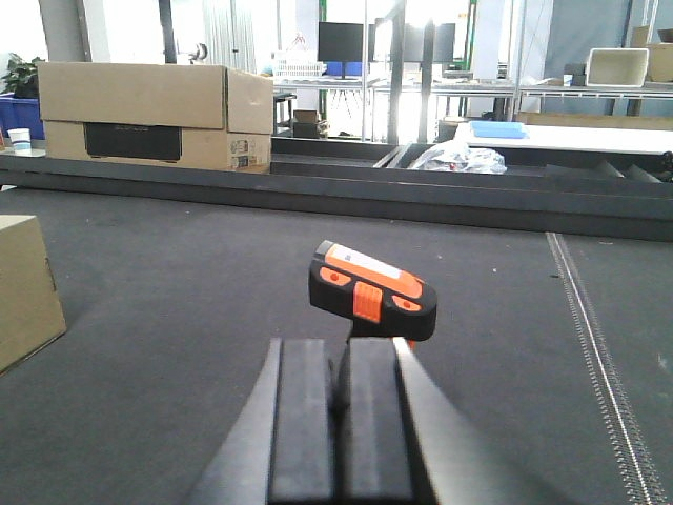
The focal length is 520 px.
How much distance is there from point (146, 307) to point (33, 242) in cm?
16.8

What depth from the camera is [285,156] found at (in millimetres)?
2006

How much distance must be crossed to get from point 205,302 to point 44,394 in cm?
23.2

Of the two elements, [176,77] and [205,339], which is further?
[176,77]

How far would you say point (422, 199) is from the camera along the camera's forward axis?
1.042 metres

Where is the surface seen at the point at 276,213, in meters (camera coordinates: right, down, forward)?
(-0.127, -0.048, 1.117)

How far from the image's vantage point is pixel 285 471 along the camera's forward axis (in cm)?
8.1

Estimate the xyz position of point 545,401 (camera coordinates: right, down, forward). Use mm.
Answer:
(213, 168, 533)

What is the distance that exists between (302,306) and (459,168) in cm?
109.7

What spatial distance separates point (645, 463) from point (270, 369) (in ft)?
1.559

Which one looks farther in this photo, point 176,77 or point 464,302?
point 176,77

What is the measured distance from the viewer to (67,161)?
48.63 inches

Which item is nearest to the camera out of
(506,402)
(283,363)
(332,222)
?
(283,363)

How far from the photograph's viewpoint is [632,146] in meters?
1.997

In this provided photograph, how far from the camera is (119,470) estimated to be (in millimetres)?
446

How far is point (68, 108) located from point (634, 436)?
1257 millimetres

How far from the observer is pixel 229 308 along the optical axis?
0.716m

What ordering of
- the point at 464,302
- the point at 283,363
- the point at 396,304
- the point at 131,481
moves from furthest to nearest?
the point at 464,302 > the point at 131,481 > the point at 396,304 > the point at 283,363

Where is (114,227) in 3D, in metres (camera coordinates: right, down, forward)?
(-0.435, -0.015, 1.033)

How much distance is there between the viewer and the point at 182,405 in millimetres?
526

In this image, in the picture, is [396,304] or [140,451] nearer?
[396,304]

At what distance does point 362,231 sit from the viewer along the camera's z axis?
1003 mm

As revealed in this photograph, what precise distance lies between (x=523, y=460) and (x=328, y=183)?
718 millimetres
